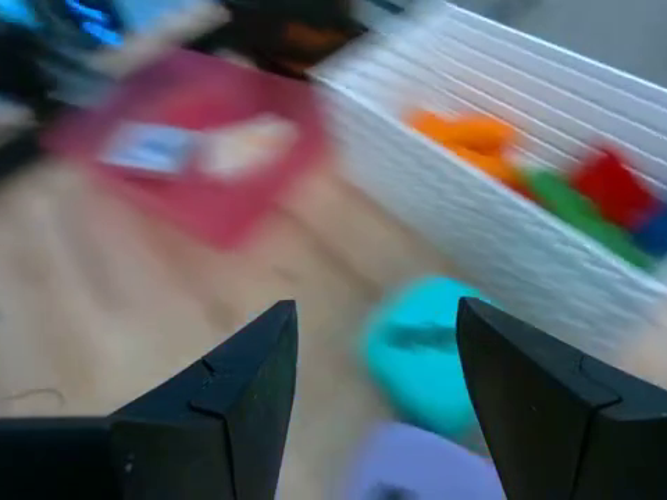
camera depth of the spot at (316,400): 13.4 in
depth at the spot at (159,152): 19.7 in
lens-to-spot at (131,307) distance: 16.3 in
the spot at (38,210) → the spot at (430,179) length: 17.3 in
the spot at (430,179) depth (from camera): 12.8 in
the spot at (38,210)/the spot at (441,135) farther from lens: the spot at (38,210)
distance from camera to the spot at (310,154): 19.0 in
